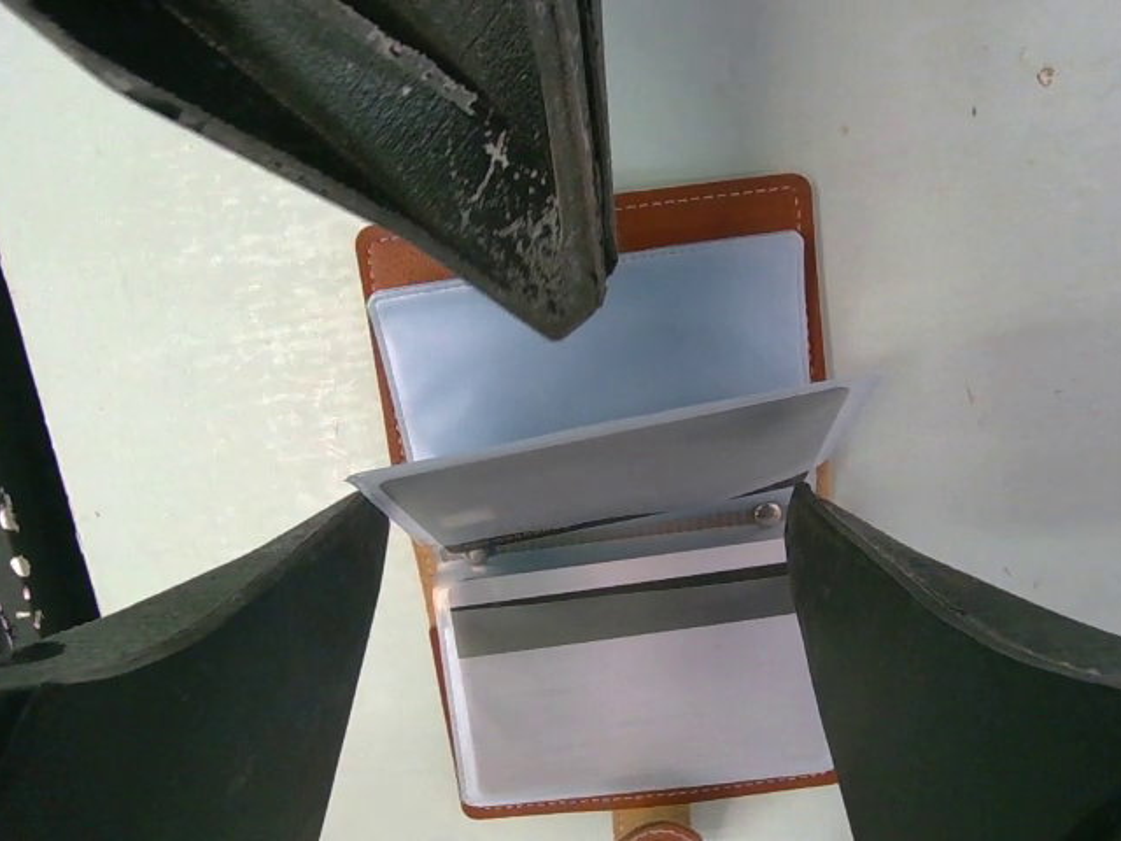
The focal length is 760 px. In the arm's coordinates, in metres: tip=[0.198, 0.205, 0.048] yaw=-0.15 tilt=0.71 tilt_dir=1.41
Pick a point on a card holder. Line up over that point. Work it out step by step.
Card holder: at (719, 197)
Going straight down, the gripper lands at: (583, 485)
Gap right in the image ≈ 0.031 m
Gap up in the image ≈ 0.062 m
Image right, in the arm's axes = (cos(yaw), sin(yaw)) = (cos(-0.15), sin(-0.15)) = (0.989, -0.149)
Image up, in the arm's axes = (-sin(yaw), cos(yaw)) = (0.149, 0.989)
Move = gap right × image right + gap up × image up = 0.031 × (0.989, -0.149) + 0.062 × (0.149, 0.989) = (0.040, 0.057) m
Target = tip + move = (0.198, 0.205) + (0.040, 0.057) = (0.238, 0.262) m
Length of the move = √(0.040² + 0.057²) = 0.070 m
Lined up before the move (within 0.02 m)? 0.070 ≥ 0.02, so no
